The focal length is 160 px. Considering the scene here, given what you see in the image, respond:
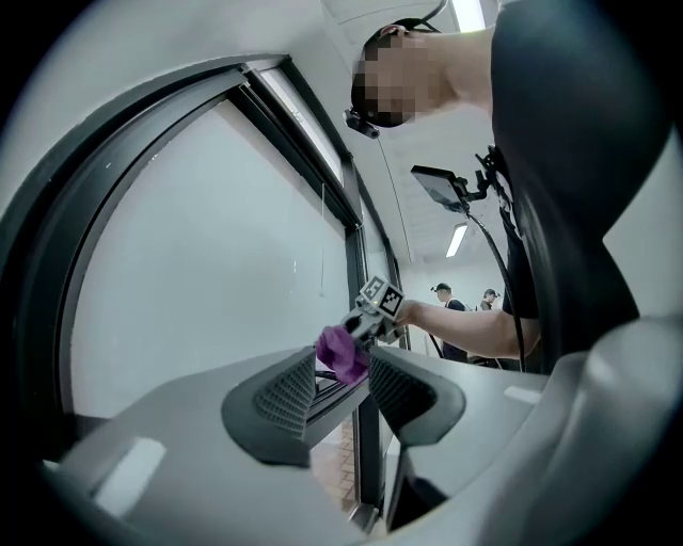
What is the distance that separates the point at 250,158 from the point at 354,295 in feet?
2.432

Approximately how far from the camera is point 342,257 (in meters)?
0.889

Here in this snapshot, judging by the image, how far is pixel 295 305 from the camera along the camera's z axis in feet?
1.586

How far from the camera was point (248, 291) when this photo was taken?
338 mm

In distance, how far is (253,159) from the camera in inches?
15.09

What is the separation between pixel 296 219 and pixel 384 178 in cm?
180.6

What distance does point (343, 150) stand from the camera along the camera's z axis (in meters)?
1.419

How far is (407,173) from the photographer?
1832mm

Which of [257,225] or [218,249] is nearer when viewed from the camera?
[218,249]

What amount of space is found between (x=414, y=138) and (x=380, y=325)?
6.787 ft

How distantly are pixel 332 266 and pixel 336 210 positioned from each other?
1.043 feet

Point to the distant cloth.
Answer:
[342, 353]

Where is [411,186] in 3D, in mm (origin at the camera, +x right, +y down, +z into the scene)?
(955, -1213, 2004)

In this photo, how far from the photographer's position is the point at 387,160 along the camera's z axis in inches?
65.91

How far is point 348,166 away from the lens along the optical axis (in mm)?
1355

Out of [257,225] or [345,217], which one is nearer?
[257,225]

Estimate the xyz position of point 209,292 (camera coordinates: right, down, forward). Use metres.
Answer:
(-0.254, 0.039, 0.254)

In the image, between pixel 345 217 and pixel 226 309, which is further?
pixel 345 217
